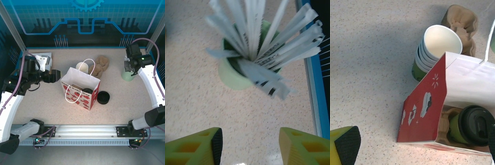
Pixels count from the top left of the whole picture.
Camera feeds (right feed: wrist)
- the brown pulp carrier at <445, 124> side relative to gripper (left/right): Right
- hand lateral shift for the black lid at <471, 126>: 4 inches right
